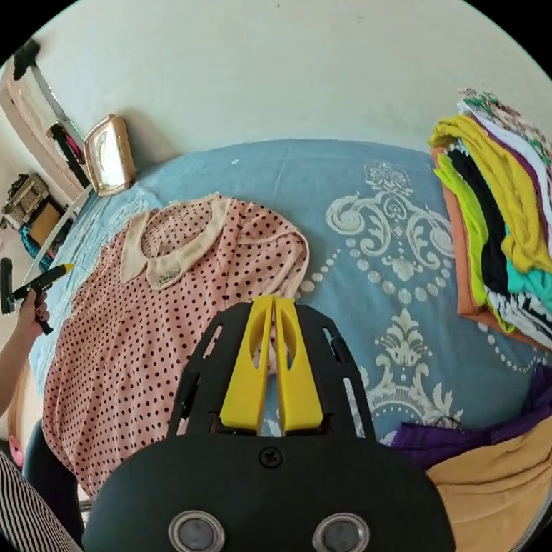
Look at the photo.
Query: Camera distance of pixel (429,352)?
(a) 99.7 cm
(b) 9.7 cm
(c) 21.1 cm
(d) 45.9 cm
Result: (c) 21.1 cm
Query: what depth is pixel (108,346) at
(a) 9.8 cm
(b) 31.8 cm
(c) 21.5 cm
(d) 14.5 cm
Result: (b) 31.8 cm
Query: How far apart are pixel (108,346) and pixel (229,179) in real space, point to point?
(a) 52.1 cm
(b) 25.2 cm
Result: (a) 52.1 cm
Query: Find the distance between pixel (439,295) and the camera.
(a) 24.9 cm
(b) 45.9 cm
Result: (a) 24.9 cm
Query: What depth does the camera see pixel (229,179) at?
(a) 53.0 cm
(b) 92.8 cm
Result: (a) 53.0 cm
